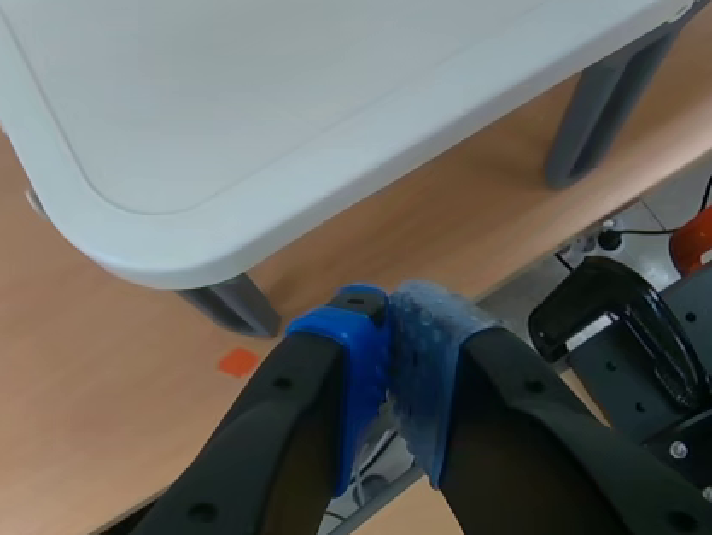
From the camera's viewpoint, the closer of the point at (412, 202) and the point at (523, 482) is the point at (523, 482).
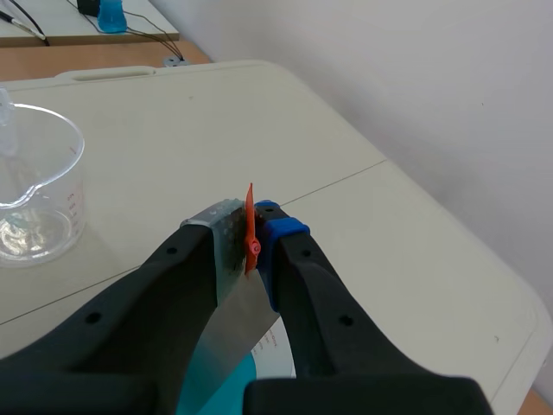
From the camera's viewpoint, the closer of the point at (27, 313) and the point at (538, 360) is the point at (27, 313).
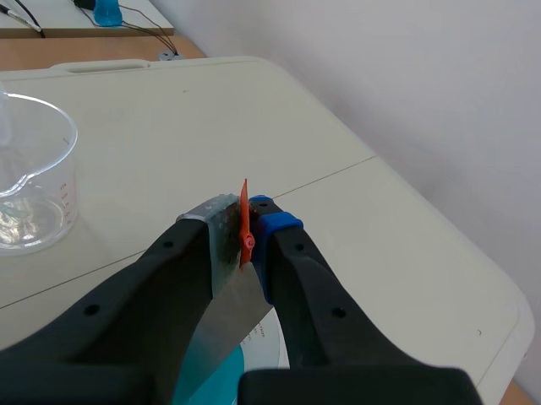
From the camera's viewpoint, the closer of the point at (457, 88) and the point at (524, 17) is the point at (524, 17).
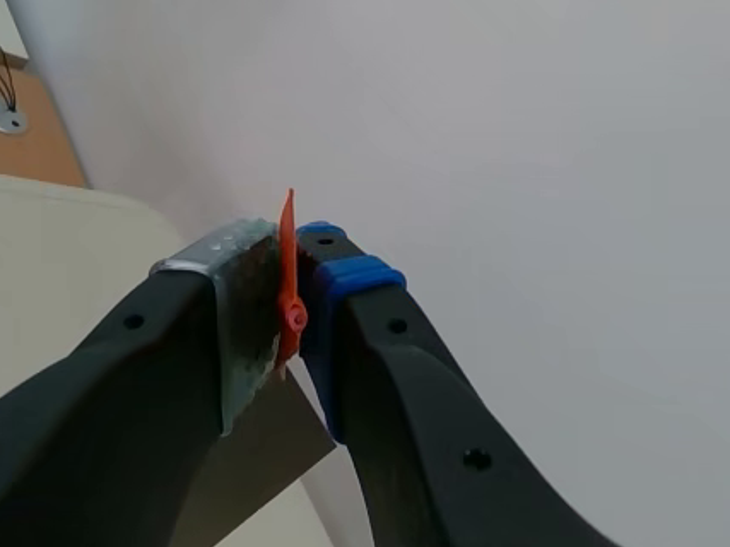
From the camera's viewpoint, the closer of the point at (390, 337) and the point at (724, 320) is the point at (390, 337).
